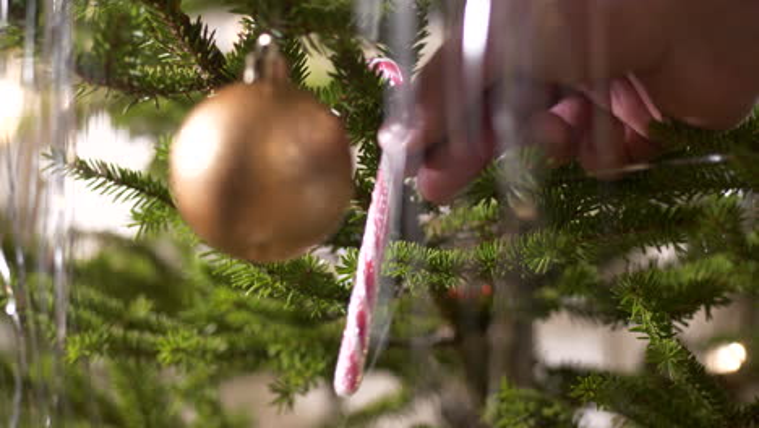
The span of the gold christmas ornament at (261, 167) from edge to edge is 0.06 m.
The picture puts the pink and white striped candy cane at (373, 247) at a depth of 0.40 m.
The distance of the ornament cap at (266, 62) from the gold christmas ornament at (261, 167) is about 0.04 m.
